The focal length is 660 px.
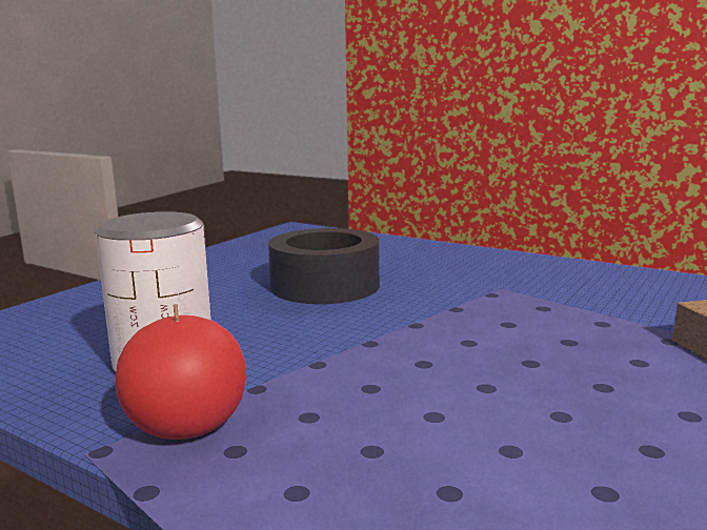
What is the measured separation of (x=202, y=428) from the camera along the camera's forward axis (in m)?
0.37

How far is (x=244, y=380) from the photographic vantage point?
1.289 ft

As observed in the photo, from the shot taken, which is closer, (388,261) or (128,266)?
(128,266)

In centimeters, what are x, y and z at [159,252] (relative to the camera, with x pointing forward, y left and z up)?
(44.0, 13.0, 0.8)

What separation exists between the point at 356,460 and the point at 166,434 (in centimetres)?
10.7

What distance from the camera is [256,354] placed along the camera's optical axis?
51.2 centimetres

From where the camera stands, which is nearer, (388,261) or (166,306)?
(166,306)

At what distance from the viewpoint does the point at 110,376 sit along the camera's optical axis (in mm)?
478

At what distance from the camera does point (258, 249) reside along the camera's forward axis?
823 mm

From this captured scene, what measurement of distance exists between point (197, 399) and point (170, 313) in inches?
4.25

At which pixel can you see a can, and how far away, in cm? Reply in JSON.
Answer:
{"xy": [150, 271], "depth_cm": 44.2}

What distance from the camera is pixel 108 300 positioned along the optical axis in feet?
1.50

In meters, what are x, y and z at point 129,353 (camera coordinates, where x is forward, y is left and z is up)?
(0.370, 0.126, -0.050)

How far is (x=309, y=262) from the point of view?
2.010 feet

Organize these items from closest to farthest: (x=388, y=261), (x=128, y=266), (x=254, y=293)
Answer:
(x=128, y=266), (x=254, y=293), (x=388, y=261)

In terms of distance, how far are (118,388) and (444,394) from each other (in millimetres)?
206

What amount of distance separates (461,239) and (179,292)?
2.108 feet

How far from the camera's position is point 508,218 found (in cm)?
97.6
